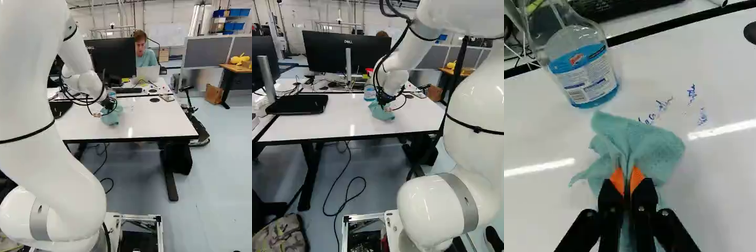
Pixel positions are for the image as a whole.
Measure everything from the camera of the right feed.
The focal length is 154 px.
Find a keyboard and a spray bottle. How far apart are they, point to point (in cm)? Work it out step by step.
Keyboard: pixel (630, 1), depth ≈ 39.1 cm
Spray bottle: pixel (582, 67), depth ≈ 24.2 cm
Offset in the image plane ≈ 26.5 cm
Depth offset = 39.1 − 24.2 = 14.9 cm
Distance = √(offset in the image plane² + depth offset²) = √(26.5² + 14.9²) = 30.4 cm
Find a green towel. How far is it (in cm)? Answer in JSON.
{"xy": [649, 145], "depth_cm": 16.0}
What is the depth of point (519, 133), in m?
0.333
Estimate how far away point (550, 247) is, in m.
0.237
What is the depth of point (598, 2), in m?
0.411
